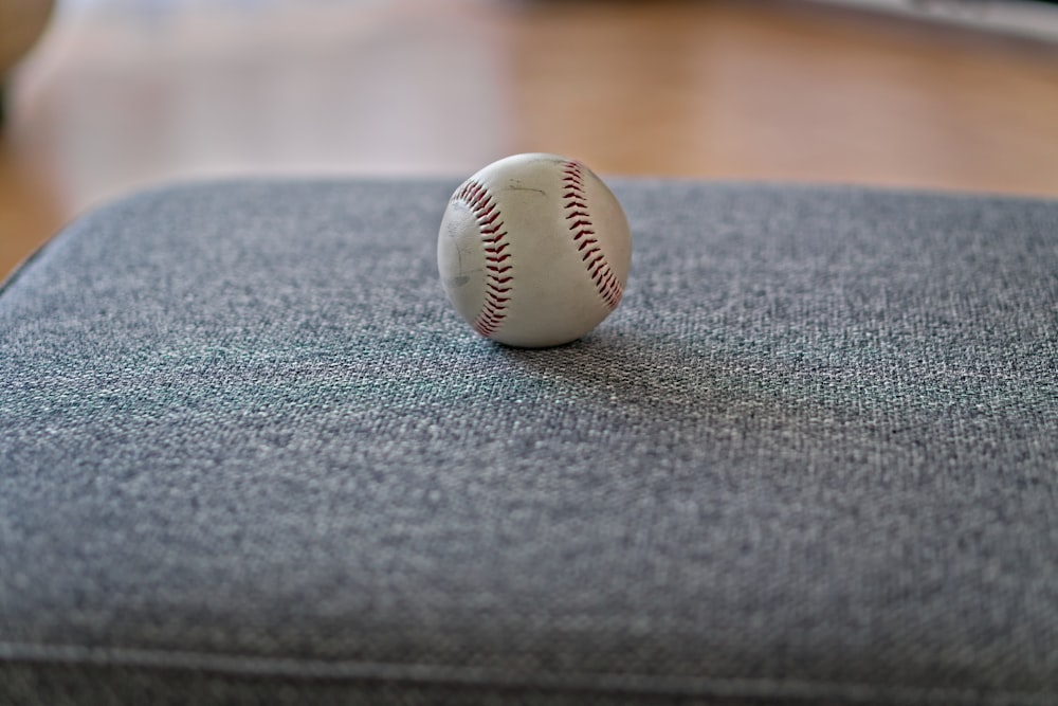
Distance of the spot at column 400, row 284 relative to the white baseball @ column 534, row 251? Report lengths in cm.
11 cm

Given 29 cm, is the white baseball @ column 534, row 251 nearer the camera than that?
No

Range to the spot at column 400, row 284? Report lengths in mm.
782 mm

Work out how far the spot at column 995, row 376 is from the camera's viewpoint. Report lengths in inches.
27 in

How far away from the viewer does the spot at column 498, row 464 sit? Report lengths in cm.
63 cm

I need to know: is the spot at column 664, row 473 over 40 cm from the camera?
Yes

